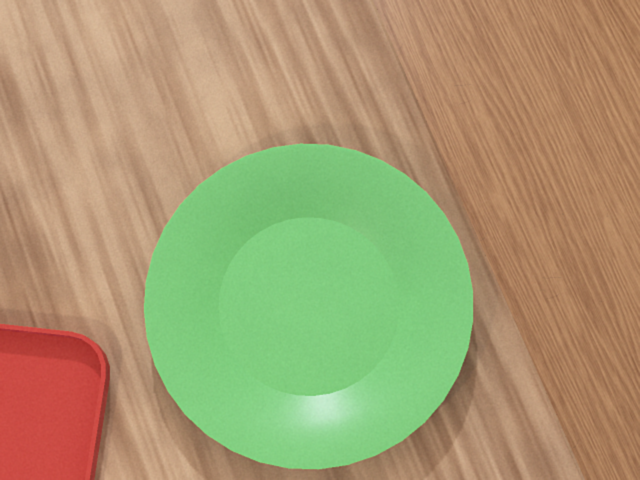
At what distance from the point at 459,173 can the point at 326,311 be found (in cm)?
99.2

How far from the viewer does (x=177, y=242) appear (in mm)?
503

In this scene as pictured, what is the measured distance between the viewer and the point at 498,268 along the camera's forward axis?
1438mm

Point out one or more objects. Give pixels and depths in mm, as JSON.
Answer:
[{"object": "plate", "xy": [308, 306], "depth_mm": 508}]

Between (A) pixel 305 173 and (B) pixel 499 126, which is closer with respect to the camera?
(A) pixel 305 173

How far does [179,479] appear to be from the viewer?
492 millimetres

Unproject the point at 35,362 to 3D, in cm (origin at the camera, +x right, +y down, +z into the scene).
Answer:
(-14.2, 6.1, 50.1)

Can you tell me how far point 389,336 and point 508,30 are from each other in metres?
1.110

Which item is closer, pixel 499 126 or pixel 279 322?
pixel 279 322

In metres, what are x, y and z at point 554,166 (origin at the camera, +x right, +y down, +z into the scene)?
(0.346, -0.108, 1.474)

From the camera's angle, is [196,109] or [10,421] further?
[196,109]

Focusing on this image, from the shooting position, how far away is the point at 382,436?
48.2cm

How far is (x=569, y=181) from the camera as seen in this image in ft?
4.819

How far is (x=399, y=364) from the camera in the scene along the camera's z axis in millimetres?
498

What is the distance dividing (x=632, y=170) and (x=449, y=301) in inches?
41.77

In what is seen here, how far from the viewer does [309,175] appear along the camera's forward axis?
514 millimetres

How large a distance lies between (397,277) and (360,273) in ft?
0.062

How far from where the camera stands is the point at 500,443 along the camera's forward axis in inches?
19.59
